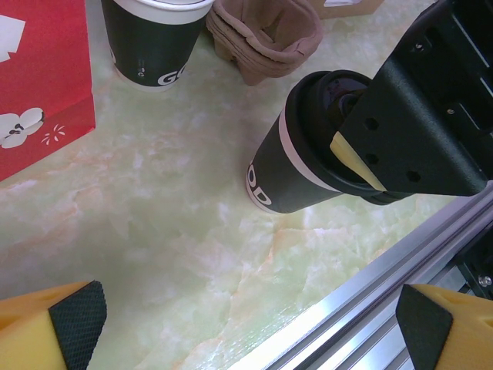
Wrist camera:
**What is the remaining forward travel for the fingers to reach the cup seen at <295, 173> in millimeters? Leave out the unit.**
109

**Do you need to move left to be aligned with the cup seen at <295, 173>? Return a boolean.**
false

